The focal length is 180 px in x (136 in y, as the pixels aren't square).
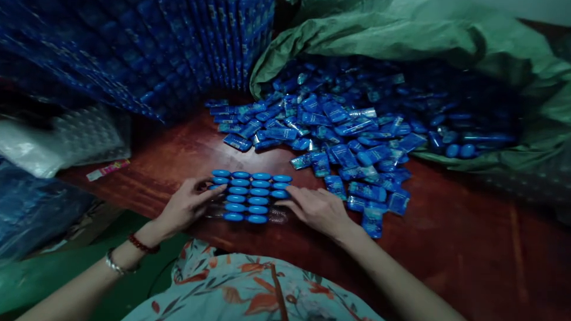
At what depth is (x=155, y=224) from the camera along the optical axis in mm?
288

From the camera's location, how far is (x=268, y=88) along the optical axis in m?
0.456

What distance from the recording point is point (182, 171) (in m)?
0.408

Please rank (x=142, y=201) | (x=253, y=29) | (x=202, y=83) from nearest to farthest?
(x=253, y=29) → (x=142, y=201) → (x=202, y=83)

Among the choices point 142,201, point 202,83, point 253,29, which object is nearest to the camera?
point 253,29

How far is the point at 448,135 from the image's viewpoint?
47.0 centimetres

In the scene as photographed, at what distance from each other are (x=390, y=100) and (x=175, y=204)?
56.2 centimetres

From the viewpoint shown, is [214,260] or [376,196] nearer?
[214,260]

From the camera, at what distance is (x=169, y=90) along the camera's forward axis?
0.347 m

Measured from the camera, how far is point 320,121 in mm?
429

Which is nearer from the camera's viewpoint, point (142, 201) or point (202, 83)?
point (142, 201)

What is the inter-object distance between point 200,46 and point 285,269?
0.591 metres

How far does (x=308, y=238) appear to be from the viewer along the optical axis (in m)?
0.408

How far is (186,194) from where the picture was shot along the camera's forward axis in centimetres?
29.5

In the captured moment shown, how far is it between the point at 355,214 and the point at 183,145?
0.449 m

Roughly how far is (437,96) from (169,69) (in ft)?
1.937

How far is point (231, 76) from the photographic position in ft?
1.422

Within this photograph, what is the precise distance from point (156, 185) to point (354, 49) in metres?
0.548

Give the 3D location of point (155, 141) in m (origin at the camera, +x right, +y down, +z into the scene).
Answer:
(-0.331, -0.062, 0.419)

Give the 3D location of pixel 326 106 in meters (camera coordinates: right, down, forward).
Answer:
(0.094, -0.170, 0.439)

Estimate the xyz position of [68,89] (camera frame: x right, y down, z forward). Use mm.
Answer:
(-484, -208, 312)

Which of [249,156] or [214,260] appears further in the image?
[249,156]

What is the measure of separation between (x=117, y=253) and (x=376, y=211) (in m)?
0.458
